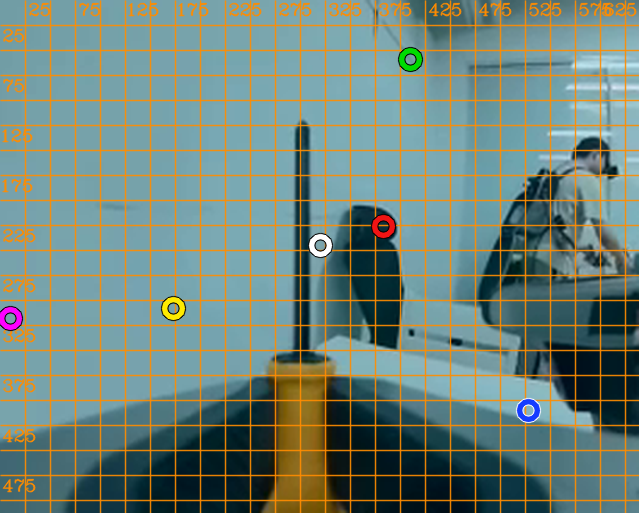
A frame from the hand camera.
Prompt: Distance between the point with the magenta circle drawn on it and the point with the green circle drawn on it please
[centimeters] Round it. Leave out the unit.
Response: 236

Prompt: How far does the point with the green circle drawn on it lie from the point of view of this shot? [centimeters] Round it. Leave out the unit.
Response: 208

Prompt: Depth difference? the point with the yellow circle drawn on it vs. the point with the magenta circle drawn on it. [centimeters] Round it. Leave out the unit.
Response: 31

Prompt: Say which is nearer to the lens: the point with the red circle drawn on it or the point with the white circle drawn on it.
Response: point with the white circle drawn on it

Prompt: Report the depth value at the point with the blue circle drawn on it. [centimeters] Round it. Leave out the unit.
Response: 61

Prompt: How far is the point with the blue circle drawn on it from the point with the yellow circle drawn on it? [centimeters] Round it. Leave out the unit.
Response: 76

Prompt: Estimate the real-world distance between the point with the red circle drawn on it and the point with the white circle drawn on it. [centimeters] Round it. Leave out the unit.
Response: 35

